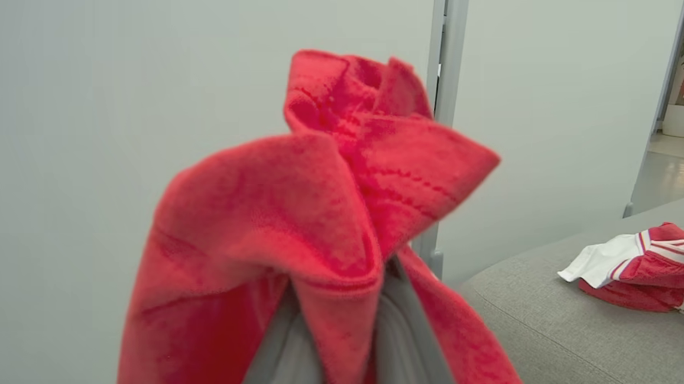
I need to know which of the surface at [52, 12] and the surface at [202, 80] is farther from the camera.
The surface at [202, 80].
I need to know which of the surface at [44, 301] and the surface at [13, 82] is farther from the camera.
The surface at [44, 301].
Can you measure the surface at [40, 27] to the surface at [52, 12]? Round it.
Approximately 2 cm.
